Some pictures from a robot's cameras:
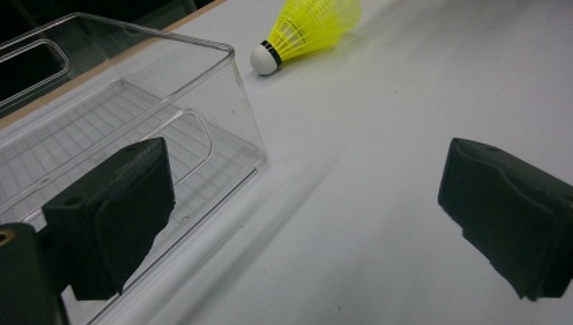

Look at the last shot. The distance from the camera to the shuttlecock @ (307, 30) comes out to 10.6 inches.
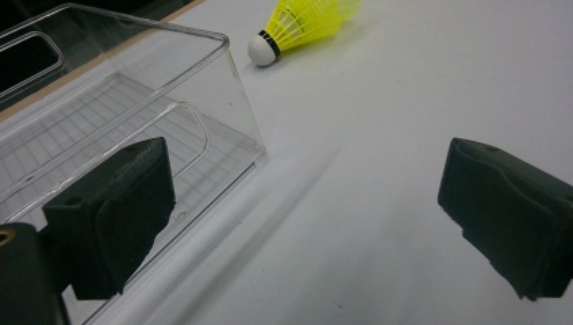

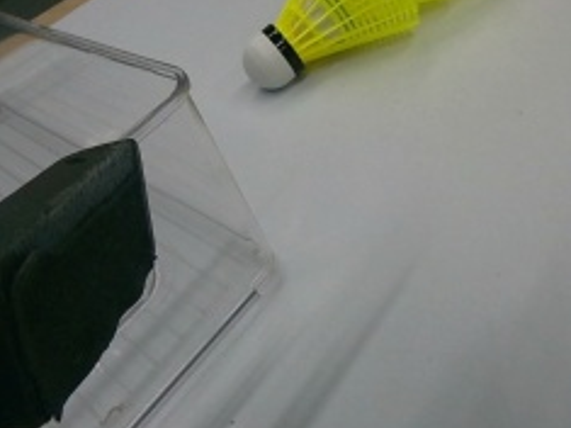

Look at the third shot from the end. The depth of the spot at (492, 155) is 2.8 inches.
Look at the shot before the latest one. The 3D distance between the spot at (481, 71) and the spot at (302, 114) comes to 5.2 inches.
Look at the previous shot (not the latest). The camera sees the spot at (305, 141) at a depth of 7.7 inches.
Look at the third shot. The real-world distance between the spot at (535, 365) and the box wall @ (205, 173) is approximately 4.0 inches.
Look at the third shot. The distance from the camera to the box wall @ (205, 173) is 5.7 inches.
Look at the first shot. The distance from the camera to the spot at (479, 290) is 4.8 inches.
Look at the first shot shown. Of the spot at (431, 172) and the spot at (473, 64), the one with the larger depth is the spot at (473, 64).
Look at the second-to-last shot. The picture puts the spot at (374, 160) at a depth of 6.8 inches.
